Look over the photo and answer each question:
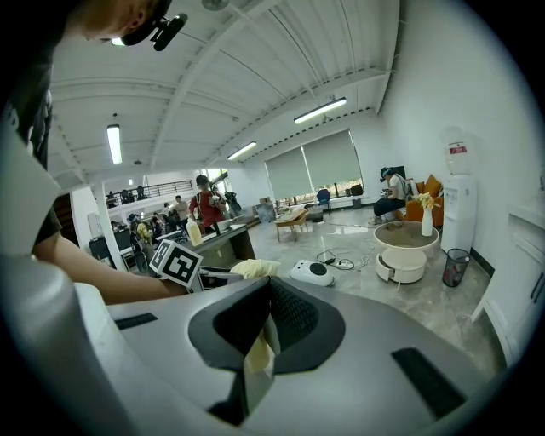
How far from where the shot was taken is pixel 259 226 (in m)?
4.77

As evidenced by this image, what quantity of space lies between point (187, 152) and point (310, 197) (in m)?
4.21

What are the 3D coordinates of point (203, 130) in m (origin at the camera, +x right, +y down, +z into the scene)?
(-1.582, -1.947, 2.381)

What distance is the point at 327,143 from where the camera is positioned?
11.996ft

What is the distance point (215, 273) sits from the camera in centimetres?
25.0

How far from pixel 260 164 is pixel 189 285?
5.27m

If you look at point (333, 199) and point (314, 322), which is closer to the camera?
point (314, 322)

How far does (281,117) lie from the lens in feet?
7.96

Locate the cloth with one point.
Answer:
(254, 268)

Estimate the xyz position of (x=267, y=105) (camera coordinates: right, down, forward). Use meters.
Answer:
(-0.112, -2.301, 2.163)

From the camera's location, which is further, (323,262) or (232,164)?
(232,164)

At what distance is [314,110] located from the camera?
210.3cm

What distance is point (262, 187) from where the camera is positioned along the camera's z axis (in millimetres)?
5183

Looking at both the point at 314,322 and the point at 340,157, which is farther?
the point at 340,157

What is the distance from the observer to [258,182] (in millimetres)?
5217

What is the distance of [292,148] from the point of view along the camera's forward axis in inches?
166.66

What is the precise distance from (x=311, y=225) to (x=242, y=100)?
316.6 cm

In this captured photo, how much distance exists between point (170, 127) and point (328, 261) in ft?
11.76
